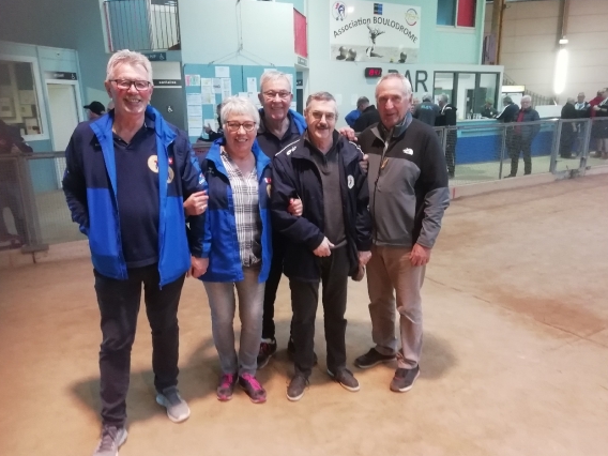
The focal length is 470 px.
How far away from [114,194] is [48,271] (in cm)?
305

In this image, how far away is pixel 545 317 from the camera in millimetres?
3404

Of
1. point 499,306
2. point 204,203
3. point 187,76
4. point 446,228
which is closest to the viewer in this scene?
point 204,203

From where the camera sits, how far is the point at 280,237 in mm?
2462

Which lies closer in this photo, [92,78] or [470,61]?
[92,78]

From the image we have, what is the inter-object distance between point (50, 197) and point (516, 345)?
14.0 feet

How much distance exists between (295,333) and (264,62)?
646cm

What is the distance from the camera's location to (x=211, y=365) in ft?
9.41

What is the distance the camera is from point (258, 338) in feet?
8.21

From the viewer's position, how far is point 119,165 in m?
1.94

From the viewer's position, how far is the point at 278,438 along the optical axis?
7.25 ft

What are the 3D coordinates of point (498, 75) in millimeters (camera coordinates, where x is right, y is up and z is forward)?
(5075, 3985, 12477)

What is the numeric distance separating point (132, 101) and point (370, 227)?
50.1 inches

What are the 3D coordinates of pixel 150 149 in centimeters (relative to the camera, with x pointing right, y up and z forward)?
(-65, 33, 201)

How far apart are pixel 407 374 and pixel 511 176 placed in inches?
261

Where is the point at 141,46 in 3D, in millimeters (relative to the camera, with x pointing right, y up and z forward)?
(-2762, 3088, 8088)

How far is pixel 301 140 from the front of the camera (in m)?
2.33

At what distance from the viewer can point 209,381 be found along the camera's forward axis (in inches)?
106

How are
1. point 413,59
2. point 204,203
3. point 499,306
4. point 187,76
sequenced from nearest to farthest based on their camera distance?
point 204,203 → point 499,306 → point 187,76 → point 413,59

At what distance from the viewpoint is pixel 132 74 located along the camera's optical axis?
6.16 feet

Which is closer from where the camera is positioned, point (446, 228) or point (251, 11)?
point (446, 228)

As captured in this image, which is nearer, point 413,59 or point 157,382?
point 157,382

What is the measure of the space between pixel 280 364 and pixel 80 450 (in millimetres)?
1157
